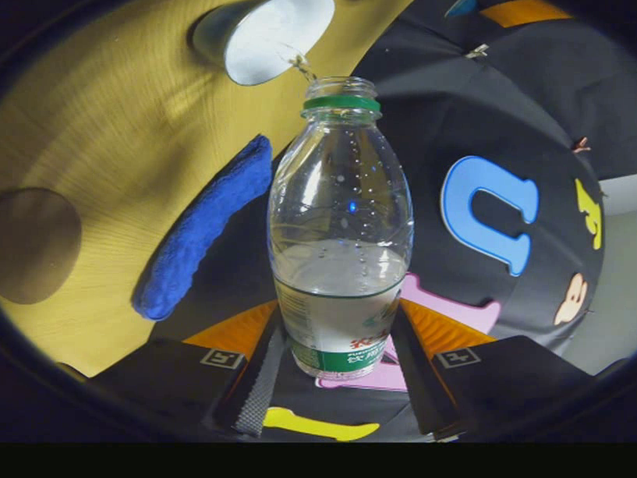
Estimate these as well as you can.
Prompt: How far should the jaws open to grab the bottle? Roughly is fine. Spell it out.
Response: sixty-three millimetres

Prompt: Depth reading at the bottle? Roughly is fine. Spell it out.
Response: eighty-nine millimetres

